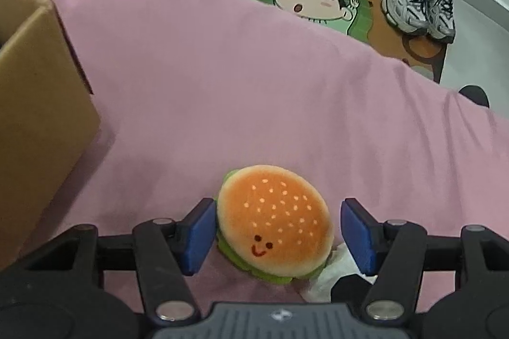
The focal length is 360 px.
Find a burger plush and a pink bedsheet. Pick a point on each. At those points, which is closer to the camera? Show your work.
Burger plush: pixel (273, 222), depth ≈ 15.1 cm
Pink bedsheet: pixel (284, 69), depth ≈ 21.2 cm
Compare the depths: 15.1 < 21.2
Answer: burger plush
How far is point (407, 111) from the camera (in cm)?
22.5
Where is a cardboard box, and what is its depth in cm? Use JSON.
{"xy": [3, 108], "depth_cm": 8.2}
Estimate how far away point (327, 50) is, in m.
0.226
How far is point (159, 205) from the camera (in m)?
0.164
